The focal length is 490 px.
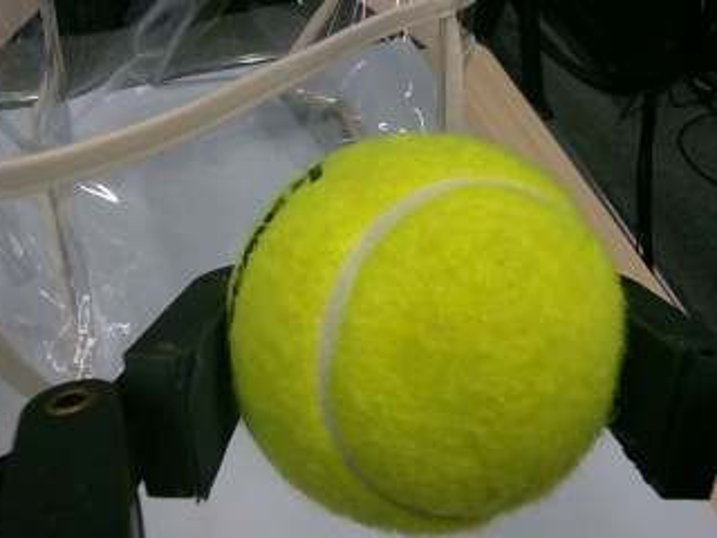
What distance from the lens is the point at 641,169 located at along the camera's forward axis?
1352 mm

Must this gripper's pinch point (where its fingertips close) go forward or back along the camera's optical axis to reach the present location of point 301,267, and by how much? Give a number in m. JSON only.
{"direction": "back", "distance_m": 0.046}

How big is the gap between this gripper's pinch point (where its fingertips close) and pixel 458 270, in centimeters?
5.1

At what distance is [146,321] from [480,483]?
30.4cm

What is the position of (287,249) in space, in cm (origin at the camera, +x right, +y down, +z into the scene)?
(-1.0, -0.3, 6.9)

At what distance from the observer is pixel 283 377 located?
66 mm

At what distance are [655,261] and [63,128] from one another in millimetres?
1310

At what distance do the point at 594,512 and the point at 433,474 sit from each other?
1.013 ft

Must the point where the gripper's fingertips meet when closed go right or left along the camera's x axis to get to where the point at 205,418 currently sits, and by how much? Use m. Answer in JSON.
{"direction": "left", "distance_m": 0.034}

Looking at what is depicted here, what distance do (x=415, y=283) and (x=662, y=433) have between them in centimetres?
4.6

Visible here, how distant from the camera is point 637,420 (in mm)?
78

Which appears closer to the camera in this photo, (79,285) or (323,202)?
(323,202)

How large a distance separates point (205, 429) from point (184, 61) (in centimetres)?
40.2

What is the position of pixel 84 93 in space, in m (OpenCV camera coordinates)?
(-0.212, -0.136, 0.379)

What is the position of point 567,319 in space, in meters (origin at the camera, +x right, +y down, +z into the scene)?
(0.028, 0.007, 0.064)

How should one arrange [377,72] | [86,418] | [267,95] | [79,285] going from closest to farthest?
[86,418] → [267,95] → [79,285] → [377,72]

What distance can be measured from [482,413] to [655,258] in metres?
1.381

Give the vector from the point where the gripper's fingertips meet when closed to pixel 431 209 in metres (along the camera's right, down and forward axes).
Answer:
(-0.002, -0.014, -0.048)

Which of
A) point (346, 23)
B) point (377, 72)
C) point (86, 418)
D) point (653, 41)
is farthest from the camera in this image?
point (653, 41)

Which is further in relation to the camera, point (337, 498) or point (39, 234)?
point (39, 234)

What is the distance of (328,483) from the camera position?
0.068 m

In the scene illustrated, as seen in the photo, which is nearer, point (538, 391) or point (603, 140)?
point (538, 391)

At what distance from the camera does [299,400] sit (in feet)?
0.215

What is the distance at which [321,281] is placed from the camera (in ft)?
0.209

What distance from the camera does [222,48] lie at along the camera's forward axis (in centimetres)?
41.8

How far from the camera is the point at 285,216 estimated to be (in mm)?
73

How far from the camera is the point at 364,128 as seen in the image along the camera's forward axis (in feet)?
1.377
